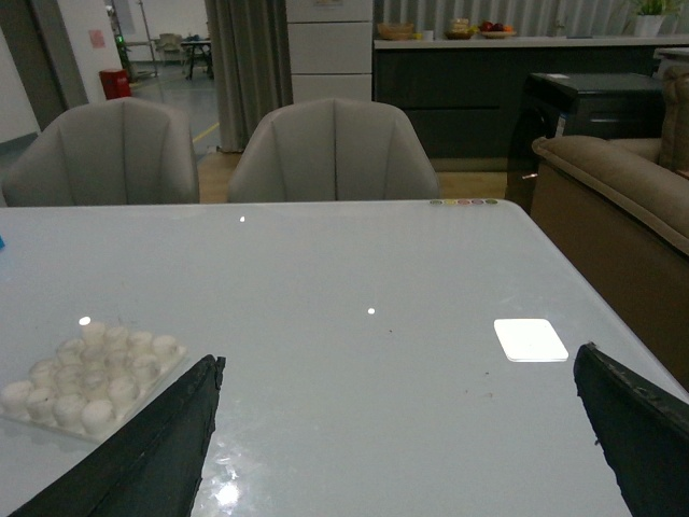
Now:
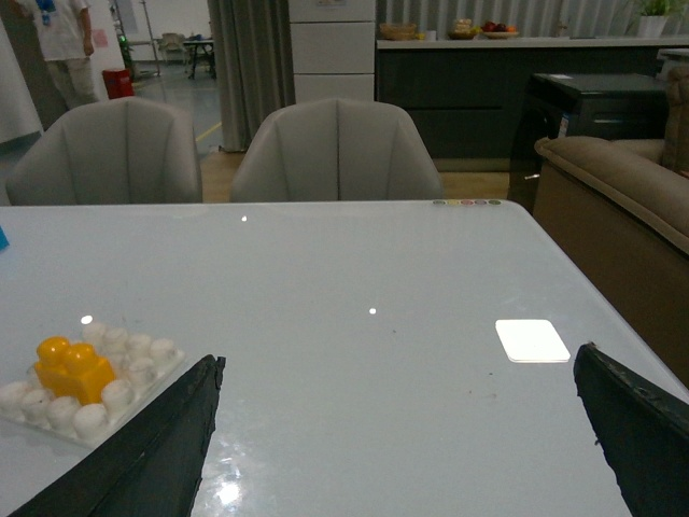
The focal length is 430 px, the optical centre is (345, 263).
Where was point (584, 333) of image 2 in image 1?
[581, 332]
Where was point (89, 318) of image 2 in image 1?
[87, 319]
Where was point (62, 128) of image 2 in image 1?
[59, 129]
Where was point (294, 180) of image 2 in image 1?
[292, 180]
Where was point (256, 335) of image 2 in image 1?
[254, 335]
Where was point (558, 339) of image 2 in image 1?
[556, 339]
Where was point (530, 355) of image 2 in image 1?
[528, 355]
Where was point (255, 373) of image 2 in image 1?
[253, 373]
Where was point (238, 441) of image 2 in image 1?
[234, 441]
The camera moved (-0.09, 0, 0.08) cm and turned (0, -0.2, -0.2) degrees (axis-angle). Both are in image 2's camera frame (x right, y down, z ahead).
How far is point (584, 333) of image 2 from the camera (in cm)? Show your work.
Match in image 1: (581, 332)
Lens distortion: small
Corrected for the turn = (581, 332) rotated by (0, 0.2, 0.2) degrees = (583, 333)
Shift in x = 583 - 584 = -1 px, too small to triangulate
Estimated depth: about 51.9 cm
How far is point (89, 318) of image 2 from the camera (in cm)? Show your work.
Match in image 1: (87, 319)
Lens distortion: small
Corrected for the turn = (87, 319) rotated by (0, 0.2, 0.2) degrees = (89, 318)
Shift in x = 89 - 89 = 0 px, too small to triangulate
Estimated depth: about 54.9 cm
